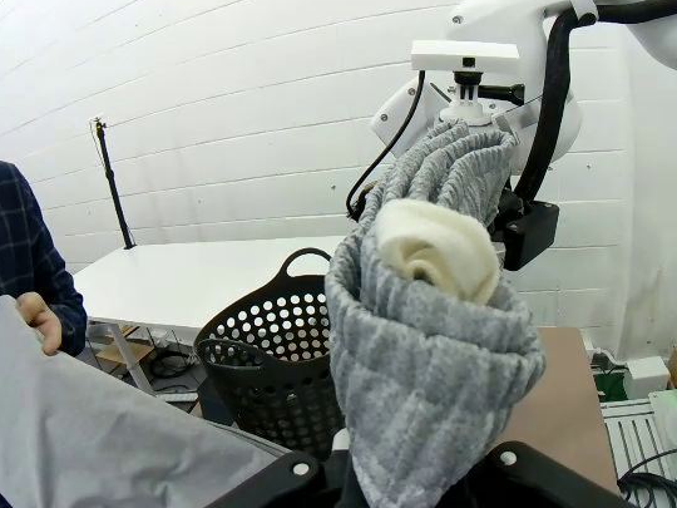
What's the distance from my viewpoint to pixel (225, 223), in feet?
~6.7 feet
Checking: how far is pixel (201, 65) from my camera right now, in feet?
~5.9 feet
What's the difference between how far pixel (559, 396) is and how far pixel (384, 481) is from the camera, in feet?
~1.8 feet
